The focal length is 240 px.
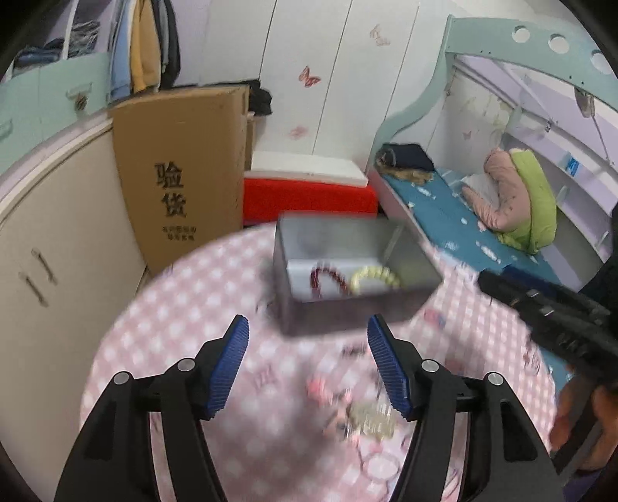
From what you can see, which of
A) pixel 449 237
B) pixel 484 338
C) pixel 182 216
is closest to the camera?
pixel 484 338

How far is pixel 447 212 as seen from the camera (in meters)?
1.129

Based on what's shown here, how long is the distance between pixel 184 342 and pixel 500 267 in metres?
1.240

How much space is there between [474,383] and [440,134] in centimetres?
182.4

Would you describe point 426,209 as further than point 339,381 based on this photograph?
Yes

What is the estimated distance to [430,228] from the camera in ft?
3.175

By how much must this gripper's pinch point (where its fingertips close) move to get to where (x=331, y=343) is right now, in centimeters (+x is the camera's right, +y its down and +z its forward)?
(1.9, 4.3, 7.9)

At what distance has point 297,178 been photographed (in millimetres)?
1198

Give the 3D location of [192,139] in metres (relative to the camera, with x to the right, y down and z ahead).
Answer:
(-0.358, -0.365, 0.599)

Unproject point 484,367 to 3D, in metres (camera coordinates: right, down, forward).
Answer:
(0.205, 0.128, 0.204)

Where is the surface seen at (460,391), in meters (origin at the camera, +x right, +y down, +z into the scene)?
(0.050, 0.044, 0.059)

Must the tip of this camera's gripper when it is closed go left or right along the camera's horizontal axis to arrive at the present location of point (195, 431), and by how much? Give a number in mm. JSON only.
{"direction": "left", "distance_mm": 29}

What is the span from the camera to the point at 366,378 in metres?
0.189

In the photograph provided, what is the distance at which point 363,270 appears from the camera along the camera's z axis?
10.76 inches

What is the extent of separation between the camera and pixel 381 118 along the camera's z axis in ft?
4.216

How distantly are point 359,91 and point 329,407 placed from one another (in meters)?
1.519

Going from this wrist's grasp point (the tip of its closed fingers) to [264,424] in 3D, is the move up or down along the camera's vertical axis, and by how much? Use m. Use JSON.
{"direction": "down", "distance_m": 0.091}

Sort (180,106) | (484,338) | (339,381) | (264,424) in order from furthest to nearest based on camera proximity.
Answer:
(180,106) > (484,338) > (339,381) > (264,424)

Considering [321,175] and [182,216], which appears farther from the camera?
[321,175]

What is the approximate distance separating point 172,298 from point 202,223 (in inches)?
27.45

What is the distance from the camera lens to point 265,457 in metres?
0.128

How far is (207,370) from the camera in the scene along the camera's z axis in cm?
7.0

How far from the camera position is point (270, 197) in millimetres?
1197

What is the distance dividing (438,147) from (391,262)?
164.5cm

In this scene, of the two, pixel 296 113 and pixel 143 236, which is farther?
pixel 296 113

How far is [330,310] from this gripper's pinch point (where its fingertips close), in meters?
0.052

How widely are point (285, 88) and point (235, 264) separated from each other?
1290mm
